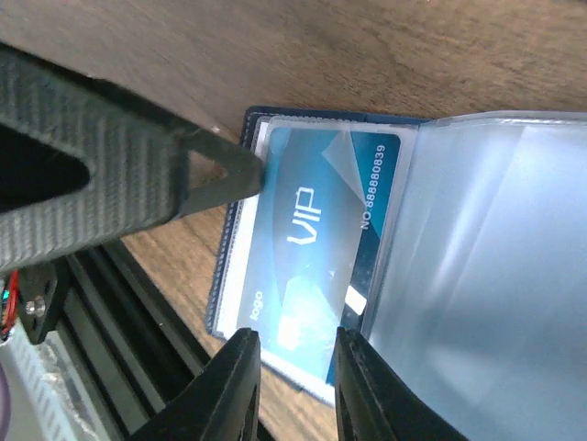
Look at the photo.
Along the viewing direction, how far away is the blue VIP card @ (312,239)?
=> Maybe 5.1 inches.
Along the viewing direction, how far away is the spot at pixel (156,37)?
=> Maybe 8.0 inches.
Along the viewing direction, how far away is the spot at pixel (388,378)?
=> Maybe 2.6 inches.
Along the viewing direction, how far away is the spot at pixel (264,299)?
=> Maybe 5.6 inches.
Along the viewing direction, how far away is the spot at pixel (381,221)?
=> Maybe 4.5 inches.
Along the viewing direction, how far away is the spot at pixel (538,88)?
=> Maybe 3.9 inches.
